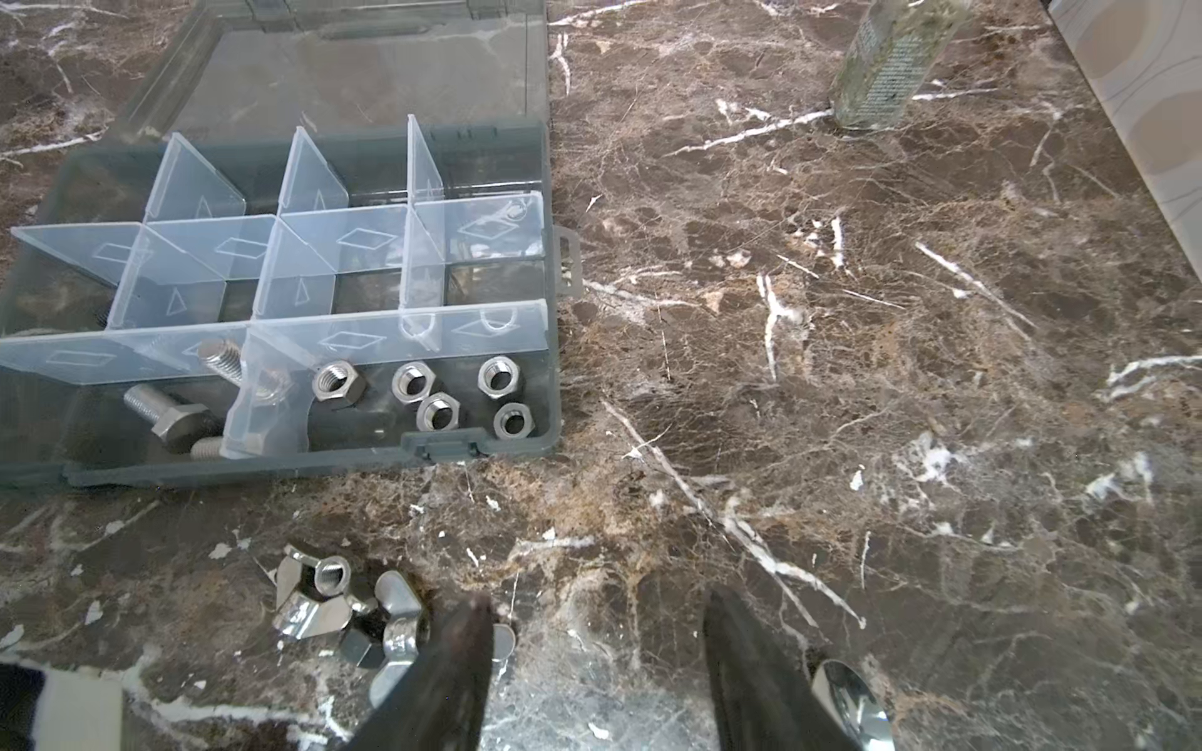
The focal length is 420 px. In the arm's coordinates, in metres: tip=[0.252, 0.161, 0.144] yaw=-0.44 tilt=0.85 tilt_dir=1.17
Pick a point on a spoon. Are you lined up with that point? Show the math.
Spoon: pixel (852, 703)
Going straight down, the gripper lands at: (608, 580)
Offset right in the picture ≈ 0.107 m
Offset up in the picture ≈ -0.046 m
Picture right, in the arm's axes = (cos(yaw), sin(yaw)) = (cos(-0.44), sin(-0.44)) = (0.905, -0.426)
Picture up, in the arm's axes = (-sin(yaw), cos(yaw)) = (0.426, 0.905)
Move = offset right × picture right + offset up × picture up = 0.107 × (0.905, -0.426) + (-0.046) × (0.426, 0.905) = (0.077, -0.087) m
Target = tip + move = (0.252, 0.161) + (0.077, -0.087) = (0.329, 0.074) m
Distance to move = √(0.077² + (-0.087)²) = 0.116 m
Lined up (within 0.02 m)? 0.116 ≥ 0.02, so no
